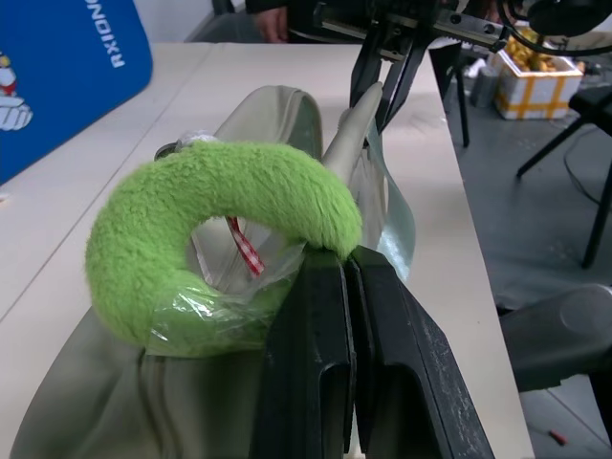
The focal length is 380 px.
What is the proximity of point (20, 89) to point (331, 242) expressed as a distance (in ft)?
1.50

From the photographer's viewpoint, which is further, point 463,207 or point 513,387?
point 463,207

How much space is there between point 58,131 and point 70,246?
0.18m

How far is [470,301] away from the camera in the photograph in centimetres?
28.4

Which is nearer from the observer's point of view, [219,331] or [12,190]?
[219,331]

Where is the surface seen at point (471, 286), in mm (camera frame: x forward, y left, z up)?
(294, -130, -44)

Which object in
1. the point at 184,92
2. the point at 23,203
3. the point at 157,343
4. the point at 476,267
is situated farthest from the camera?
the point at 184,92

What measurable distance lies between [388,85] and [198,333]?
180 mm

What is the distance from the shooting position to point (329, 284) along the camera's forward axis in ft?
0.24

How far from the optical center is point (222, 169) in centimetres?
8.4

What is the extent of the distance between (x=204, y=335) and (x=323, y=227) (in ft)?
0.12

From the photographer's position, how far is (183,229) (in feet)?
0.28

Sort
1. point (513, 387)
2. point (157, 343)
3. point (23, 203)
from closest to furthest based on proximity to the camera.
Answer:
point (157, 343), point (513, 387), point (23, 203)

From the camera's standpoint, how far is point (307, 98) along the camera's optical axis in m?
0.19

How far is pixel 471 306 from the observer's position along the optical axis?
28.1cm

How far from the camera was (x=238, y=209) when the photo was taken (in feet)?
0.28

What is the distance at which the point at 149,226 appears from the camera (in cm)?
8.5

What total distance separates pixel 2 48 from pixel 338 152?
419 mm

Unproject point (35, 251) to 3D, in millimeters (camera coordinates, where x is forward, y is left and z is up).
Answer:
(331, 241, -19)

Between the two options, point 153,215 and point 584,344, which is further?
point 584,344

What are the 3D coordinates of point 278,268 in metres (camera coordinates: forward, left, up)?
(0.091, 0.007, -0.009)

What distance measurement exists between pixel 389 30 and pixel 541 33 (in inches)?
6.83

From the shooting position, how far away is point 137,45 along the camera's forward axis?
1.680 ft
